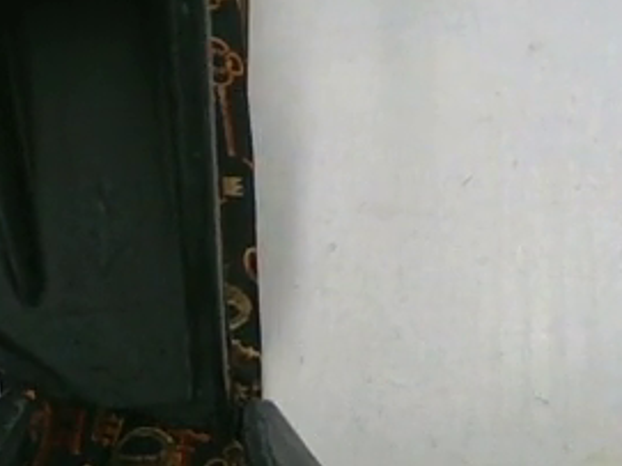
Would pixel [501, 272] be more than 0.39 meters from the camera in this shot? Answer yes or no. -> No.
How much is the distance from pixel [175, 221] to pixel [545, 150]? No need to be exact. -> 0.10 meters.
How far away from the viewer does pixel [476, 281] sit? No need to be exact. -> 0.17 meters.
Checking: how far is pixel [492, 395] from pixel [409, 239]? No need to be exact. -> 0.03 meters.
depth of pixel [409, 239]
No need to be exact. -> 0.17 meters.
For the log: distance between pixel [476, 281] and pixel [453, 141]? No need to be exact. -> 0.03 meters.
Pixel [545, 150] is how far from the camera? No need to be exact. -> 0.19 meters.
